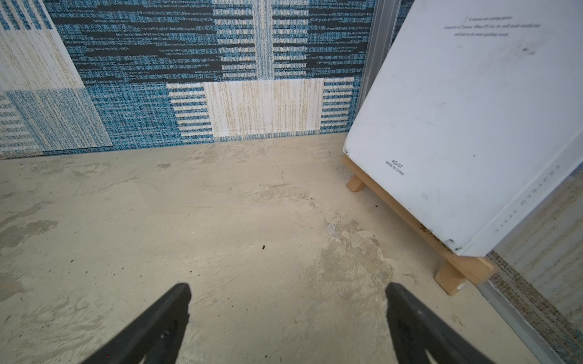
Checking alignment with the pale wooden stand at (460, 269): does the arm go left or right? Right
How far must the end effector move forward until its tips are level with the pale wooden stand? ~6.5 centimeters
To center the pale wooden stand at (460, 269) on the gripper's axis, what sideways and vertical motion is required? Right 14.8 centimeters, down 5.6 centimeters
